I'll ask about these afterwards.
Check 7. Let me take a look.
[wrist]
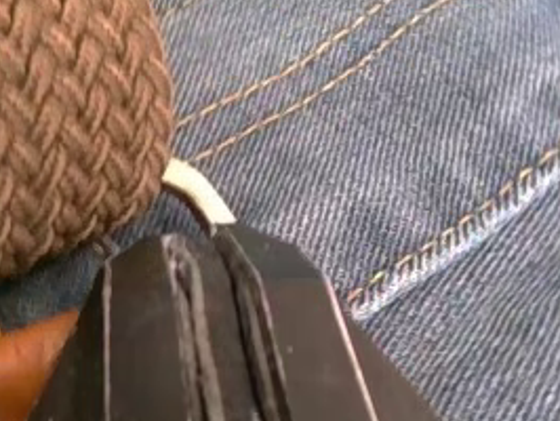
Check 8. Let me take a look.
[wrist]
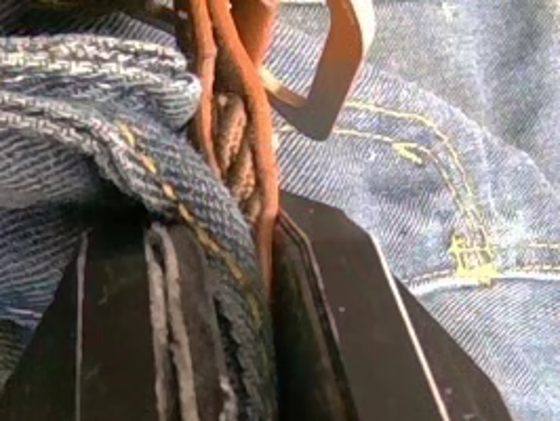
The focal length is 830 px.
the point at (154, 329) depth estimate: 6.5 cm
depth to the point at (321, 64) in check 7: 13.4 cm
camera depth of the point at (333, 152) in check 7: 12.4 cm
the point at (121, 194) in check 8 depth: 7.8 cm
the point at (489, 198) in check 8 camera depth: 18.4 cm
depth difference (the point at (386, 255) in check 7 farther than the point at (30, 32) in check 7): 3.2 cm
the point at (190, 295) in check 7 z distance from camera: 7.6 cm
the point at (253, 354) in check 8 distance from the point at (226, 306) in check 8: 0.5 cm
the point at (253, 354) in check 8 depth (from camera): 7.4 cm
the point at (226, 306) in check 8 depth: 7.5 cm
